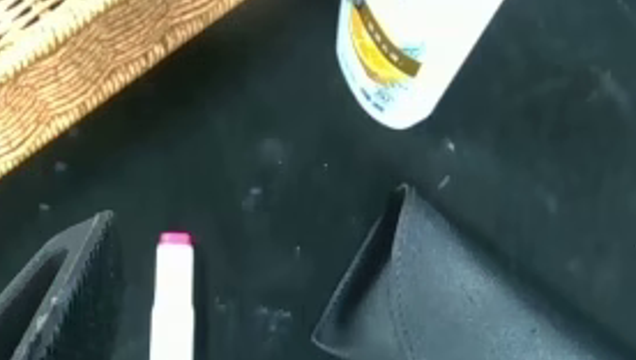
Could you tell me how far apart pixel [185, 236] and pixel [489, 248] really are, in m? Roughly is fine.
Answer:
0.13 meters
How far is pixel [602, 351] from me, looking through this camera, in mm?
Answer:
272 millimeters
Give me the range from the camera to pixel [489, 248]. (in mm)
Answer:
312 millimeters
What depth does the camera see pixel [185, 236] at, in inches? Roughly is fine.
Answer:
12 inches
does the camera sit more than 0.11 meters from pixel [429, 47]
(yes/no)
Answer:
Yes
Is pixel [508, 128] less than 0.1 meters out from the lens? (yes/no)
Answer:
No
